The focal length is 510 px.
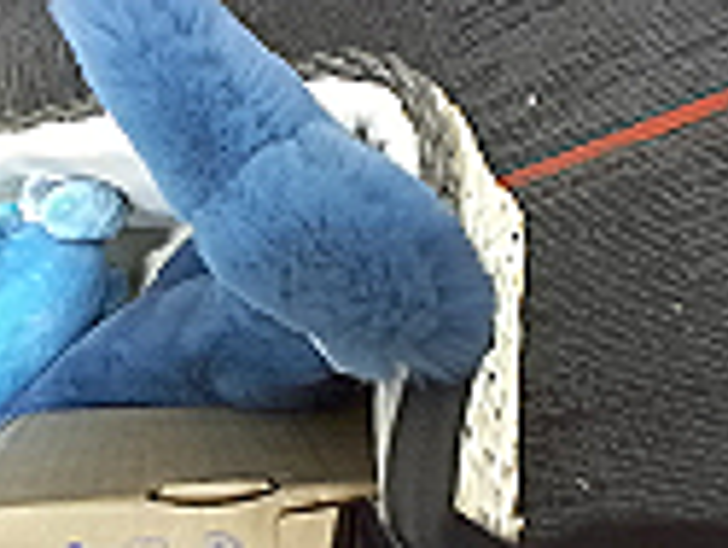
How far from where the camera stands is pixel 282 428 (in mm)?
214

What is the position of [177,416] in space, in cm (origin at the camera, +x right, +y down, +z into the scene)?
(-8.4, 6.4, 21.9)

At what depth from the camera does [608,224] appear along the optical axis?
0.921ft

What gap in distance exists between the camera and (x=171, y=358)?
23.9 cm

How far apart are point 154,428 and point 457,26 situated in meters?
0.287

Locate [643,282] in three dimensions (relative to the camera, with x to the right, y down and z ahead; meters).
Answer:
(0.139, 0.004, 0.272)

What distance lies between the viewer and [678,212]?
27.0cm

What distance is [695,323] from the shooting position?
26.2 cm

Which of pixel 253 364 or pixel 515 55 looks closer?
pixel 253 364

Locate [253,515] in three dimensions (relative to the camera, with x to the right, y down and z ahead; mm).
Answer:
(-37, 81, 166)

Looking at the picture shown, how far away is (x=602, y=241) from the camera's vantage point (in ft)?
0.921

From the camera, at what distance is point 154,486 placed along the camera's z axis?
162 millimetres

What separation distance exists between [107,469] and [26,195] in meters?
0.155

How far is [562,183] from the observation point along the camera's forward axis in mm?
291

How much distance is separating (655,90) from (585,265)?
96mm

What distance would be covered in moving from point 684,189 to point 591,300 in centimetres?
6.9

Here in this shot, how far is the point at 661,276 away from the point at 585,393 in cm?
6.9

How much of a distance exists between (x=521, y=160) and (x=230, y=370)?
20.0 centimetres

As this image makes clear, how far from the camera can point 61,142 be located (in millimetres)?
218
